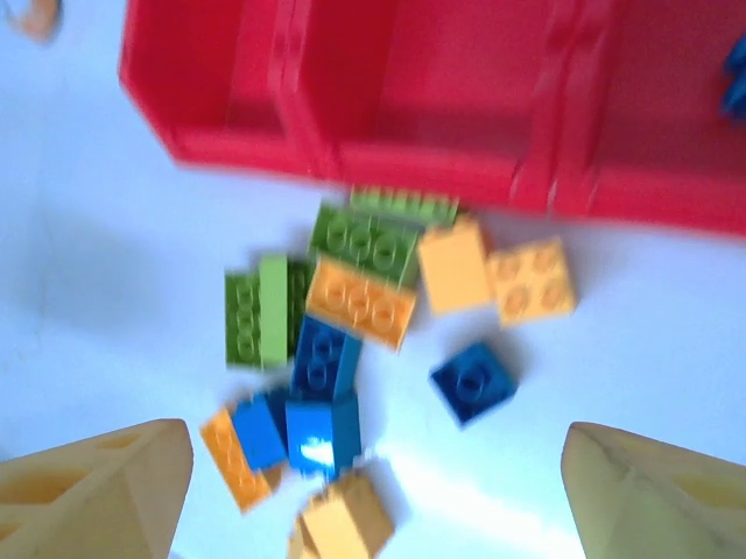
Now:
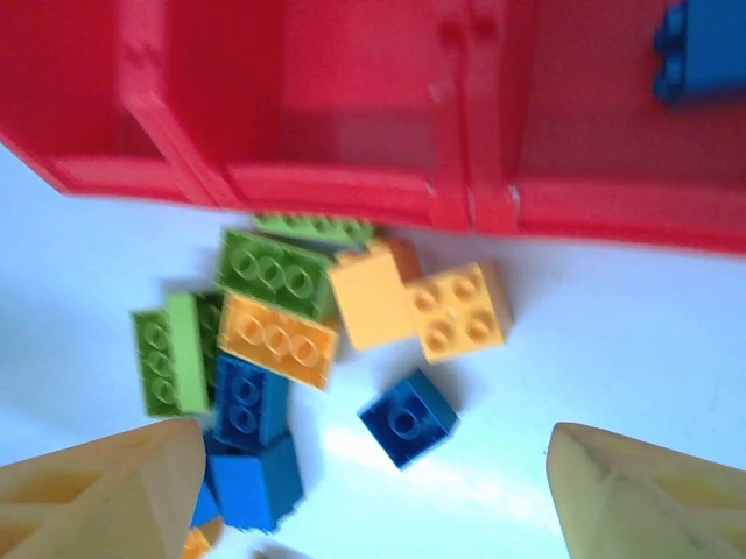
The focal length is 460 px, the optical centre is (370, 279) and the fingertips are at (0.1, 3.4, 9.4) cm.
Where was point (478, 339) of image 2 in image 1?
[549, 307]
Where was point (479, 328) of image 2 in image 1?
[551, 298]
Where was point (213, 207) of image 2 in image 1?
[318, 182]
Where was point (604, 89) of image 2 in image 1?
[675, 102]
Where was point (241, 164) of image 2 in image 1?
[353, 144]
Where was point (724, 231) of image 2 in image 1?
out of view
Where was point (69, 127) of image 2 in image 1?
[194, 106]
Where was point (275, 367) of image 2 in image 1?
[353, 329]
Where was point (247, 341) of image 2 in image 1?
[330, 305]
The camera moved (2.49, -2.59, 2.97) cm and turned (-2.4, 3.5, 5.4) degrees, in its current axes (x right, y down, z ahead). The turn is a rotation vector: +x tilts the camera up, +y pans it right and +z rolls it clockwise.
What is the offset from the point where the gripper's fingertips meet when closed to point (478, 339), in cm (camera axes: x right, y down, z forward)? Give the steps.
Same point in image 1: (549, 307)
Lens distortion: small
Corrected for the turn = (549, 307) rotated by (2.4, -3.5, -5.4) degrees = (518, 272)
Parallax in y = 272 - 339 = -67 px
Pixels from centre = 272 - 279 = -7 px
Depth = (focal length * move down - pixels from centre * move ahead) / parallax = (460 * (-2.59) - (-7) * 2.97) / (-67) = (-1191.4 - (-20.79)) / (-67) = -1170.61 / (-67) = 17.5 cm
Right of the camera = (x - centre x) * depth / focal length = (478 - 370) * 17.5 / 460 = 4.1 cm
Down from the camera = (y - centre y) * depth / focal length = (339 - 279) * 17.5 / 460 = 2.3 cm
Offset = (right, down, depth) - fingertips = (4.1, 2.3, 17.5) - (0.1, 3.4, 9.4) = (4.0, -1.1, 8.1) cm
Between the fingers? no
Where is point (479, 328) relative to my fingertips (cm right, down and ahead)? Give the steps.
Same point in image 1: (551, 298)
Lens distortion: small
Corrected for the turn = (551, 298) rotated by (2.4, -3.5, -5.4) degrees = (519, 263)
Parallax in y = 263 - 328 = -65 px
Pixels from centre = 263 - 279 = -16 px
Depth = (focal length * move down - pixels from centre * move ahead) / parallax = (460 * (-2.59) - (-16) * 2.97) / (-65) = (-1191.4 - (-47.52)) / (-65) = -1143.88 / (-65) = 17.6 cm
Right of the camera = (x - centre x) * depth / focal length = (479 - 370) * 17.6 / 460 = 4.2 cm
Down from the camera = (y - centre y) * depth / focal length = (328 - 279) * 17.6 / 460 = 1.9 cm
Offset = (right, down, depth) - fingertips = (4.2, 1.9, 17.6) - (0.1, 3.4, 9.4) = (4.1, -1.5, 8.2) cm
Between the fingers? no
